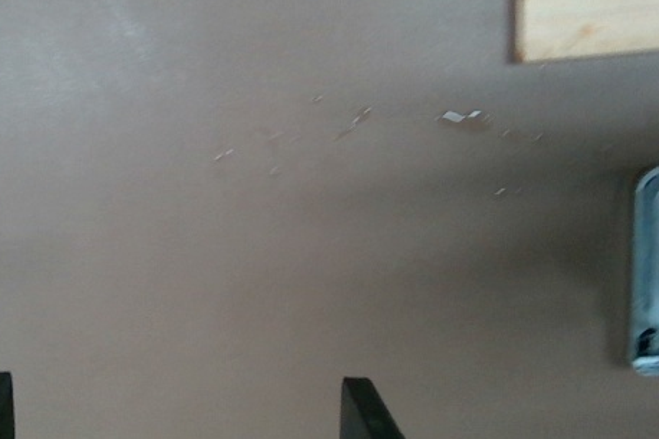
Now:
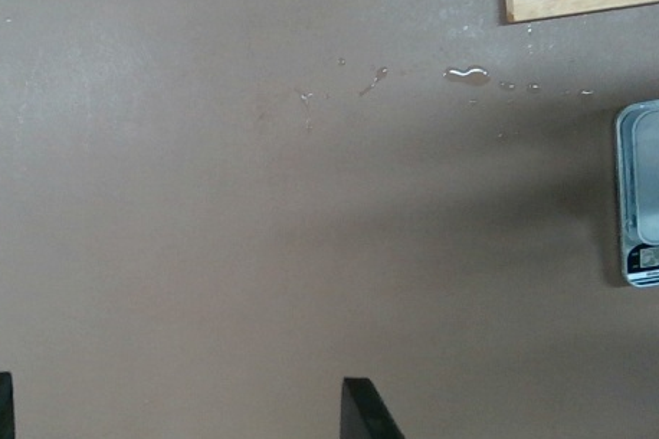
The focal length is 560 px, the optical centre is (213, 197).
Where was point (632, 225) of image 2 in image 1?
[645, 306]
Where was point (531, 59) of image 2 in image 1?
[542, 106]
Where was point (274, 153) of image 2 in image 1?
[233, 198]
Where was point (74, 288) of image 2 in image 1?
[6, 333]
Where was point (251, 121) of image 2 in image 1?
[208, 161]
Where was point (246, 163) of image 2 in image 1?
[202, 208]
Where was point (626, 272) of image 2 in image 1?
[632, 357]
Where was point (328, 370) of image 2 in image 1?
[286, 437]
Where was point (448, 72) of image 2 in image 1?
[441, 116]
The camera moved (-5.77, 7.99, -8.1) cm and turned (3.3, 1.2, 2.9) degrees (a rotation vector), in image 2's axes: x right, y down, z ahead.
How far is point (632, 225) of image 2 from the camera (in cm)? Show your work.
Same point in image 1: (645, 306)
Lens distortion: small
With the camera's turn undone = (645, 306) rotated by (-3.3, -1.2, -2.9) degrees = (637, 316)
Disparity in y = 316 - 225 = 91 px
Pixels from centre = 316 - 197 = 119 px
Depth = (focal length * move down - pixels from centre * move ahead) / disparity = (560 * 7.99 - 119 * (-8.1)) / 91 = (4474.4 - (-963.9)) / 91 = 5438.3 / 91 = 59.8 cm
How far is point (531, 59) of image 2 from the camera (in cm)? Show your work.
Same point in image 1: (542, 106)
Lens distortion: small
With the camera's turn undone = (542, 106) rotated by (-3.3, -1.2, -2.9) degrees = (520, 124)
Disparity in y = 124 - 59 = 65 px
Pixels from centre = 124 - 197 = -73 px
Depth = (focal length * move down - pixels from centre * move ahead) / disparity = (560 * 7.99 - (-73) * (-8.1)) / 65 = (4474.4 - 591.3) / 65 = 3883.1 / 65 = 59.7 cm
